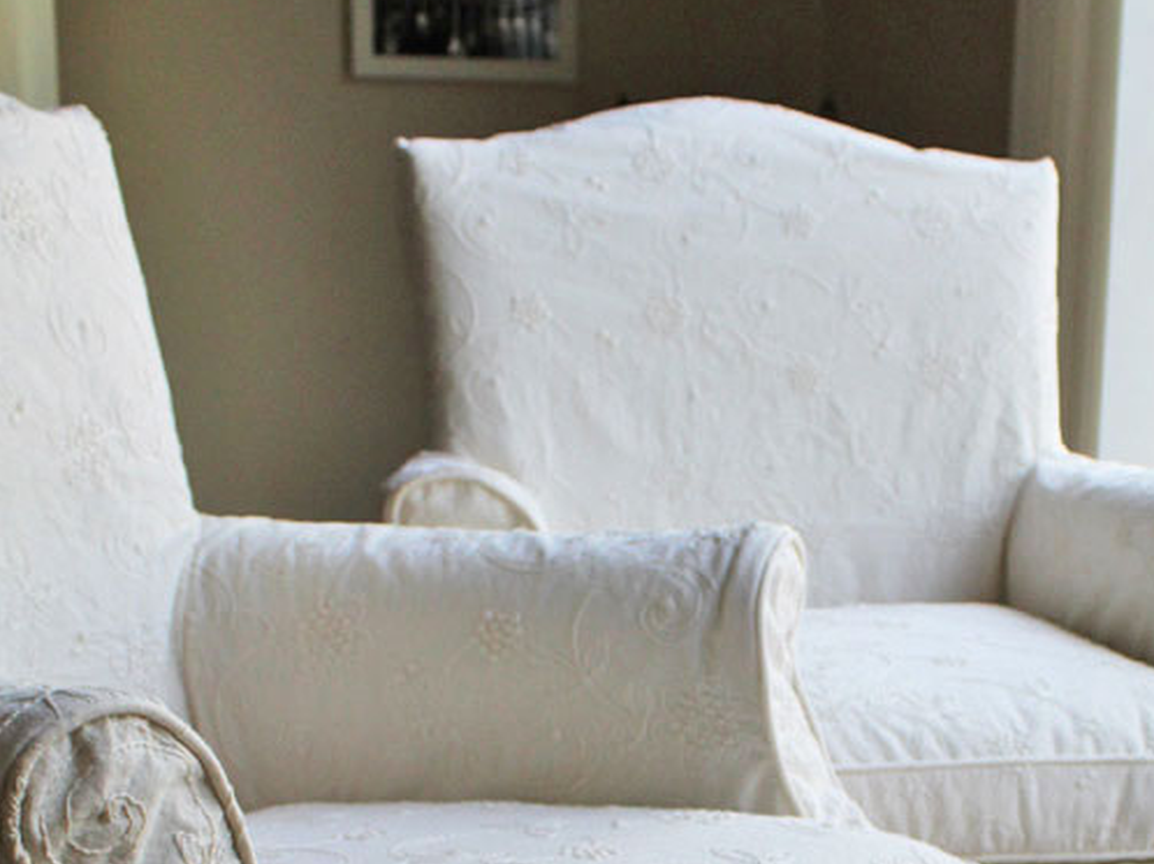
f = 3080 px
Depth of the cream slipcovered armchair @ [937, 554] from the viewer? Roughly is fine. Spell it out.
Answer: Three hundred one centimetres
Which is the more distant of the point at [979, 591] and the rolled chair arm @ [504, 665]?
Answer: The point at [979, 591]
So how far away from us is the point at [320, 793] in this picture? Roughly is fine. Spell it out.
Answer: Two hundred thirty-three centimetres
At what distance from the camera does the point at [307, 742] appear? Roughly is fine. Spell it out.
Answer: Two hundred thirty-three centimetres
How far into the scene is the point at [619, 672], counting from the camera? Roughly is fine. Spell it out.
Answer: Two hundred twenty-eight centimetres
